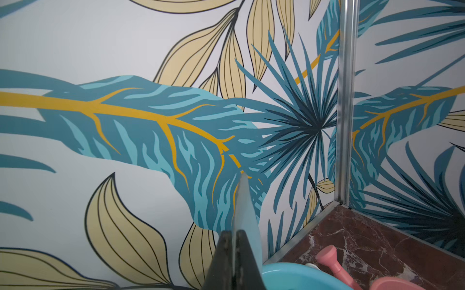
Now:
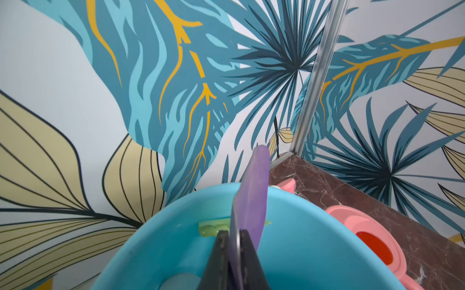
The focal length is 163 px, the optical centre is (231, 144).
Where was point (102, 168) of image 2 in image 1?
[179, 249]
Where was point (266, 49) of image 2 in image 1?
[286, 128]
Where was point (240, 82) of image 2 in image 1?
[269, 159]
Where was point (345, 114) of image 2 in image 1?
[385, 159]
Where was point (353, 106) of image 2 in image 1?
[391, 151]
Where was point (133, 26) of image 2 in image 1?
[194, 156]
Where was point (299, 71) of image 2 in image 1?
[323, 130]
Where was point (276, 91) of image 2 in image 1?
[304, 153]
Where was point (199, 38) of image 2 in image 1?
[234, 144]
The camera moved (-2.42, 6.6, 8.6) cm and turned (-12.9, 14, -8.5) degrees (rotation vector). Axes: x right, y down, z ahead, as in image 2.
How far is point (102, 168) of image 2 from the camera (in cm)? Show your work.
Same point in image 1: (179, 249)
Lens distortion: small, but non-square pixels can throw off triangulation
Depth ≈ 21.7 cm
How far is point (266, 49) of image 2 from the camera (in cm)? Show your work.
Same point in image 1: (286, 128)
Lens distortion: small, but non-square pixels can throw off triangulation
Depth ≈ 34.3 cm
